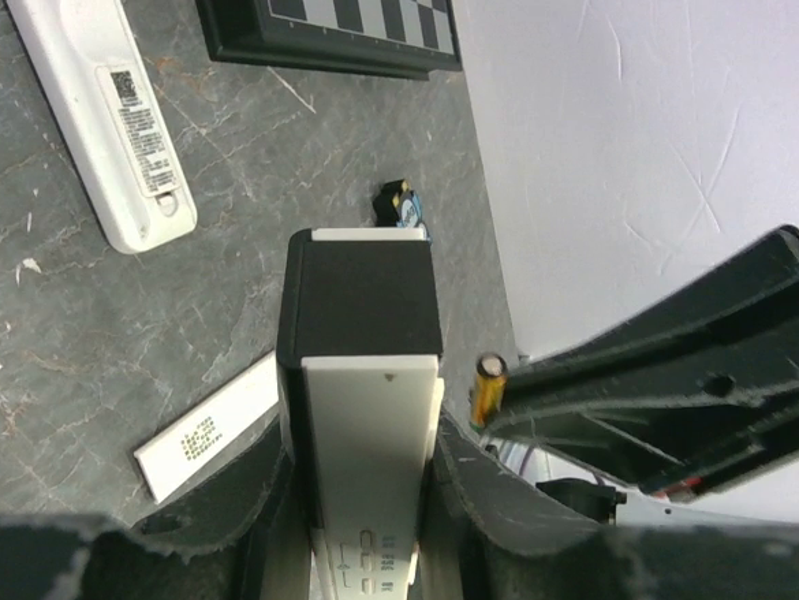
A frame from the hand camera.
**Is the robot's tool lined up with the chessboard @ column 374, row 37, allowing 0.04 metres of error? Answer yes or no.**
no

**Where does the white remote control @ column 77, row 30 sit laterally compared with the fingertips? Roughly is fine.**
Roughly 0.12 metres to the left.

**Please estimate how far the white remote control @ column 77, row 30 lies ahead of the gripper tips along its pointing axis. Roughly is fine.**
About 0.17 metres, forward only.

**How far must the end effector move forward until its tips are level with the chessboard @ column 374, row 37? Roughly is fine.**
I'd say 0.35 metres.

